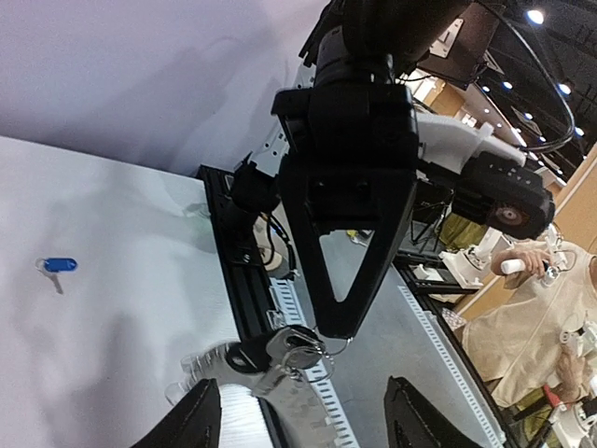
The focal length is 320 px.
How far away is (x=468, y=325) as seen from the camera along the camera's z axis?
0.85 metres

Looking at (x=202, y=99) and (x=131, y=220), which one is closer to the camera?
(x=131, y=220)

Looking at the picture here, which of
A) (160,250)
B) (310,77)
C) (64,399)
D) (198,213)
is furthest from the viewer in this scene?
(198,213)

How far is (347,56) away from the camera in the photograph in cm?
17.9

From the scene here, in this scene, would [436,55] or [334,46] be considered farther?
[436,55]

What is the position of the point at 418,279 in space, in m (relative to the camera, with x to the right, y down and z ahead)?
(0.338, 0.143, 0.812)

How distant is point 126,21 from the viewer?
45.9cm

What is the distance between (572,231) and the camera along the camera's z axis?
179.3 cm

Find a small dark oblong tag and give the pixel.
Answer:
[247, 353]

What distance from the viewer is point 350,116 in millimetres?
127

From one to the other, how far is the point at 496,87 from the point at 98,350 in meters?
5.64

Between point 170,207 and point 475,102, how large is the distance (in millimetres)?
5308

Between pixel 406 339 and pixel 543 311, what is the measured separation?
1.423 ft

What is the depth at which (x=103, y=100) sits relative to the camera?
1.764 feet

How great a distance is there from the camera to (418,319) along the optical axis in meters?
0.69

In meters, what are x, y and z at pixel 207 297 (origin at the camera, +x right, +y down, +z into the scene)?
(-0.129, 0.107, 0.466)

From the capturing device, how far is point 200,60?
567 millimetres

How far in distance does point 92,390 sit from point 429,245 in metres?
3.61
